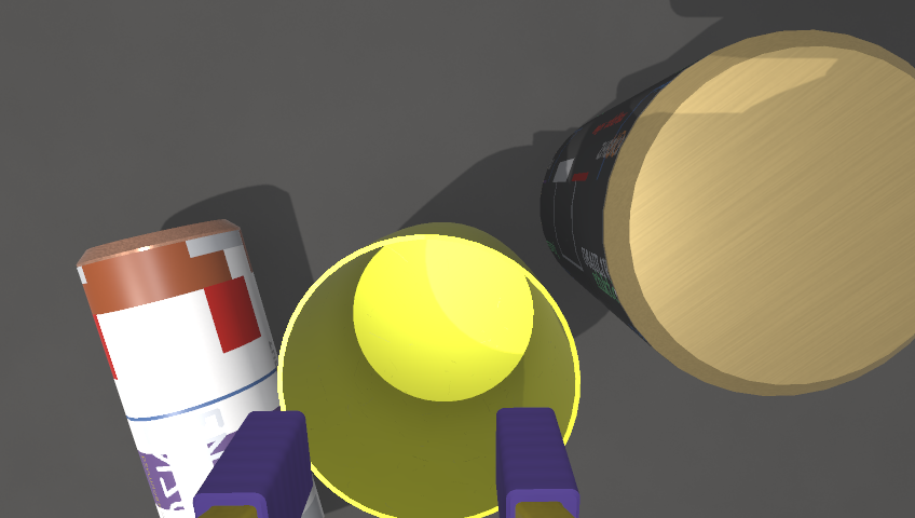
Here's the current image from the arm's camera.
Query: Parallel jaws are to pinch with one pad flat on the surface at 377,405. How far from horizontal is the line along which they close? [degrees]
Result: 2
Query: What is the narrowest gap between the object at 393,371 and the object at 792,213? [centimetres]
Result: 1.1
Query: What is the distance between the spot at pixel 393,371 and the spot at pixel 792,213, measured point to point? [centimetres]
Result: 15.6
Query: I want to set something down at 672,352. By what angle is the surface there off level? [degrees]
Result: 46
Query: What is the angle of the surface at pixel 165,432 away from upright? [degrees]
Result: 85
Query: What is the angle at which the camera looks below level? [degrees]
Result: 82
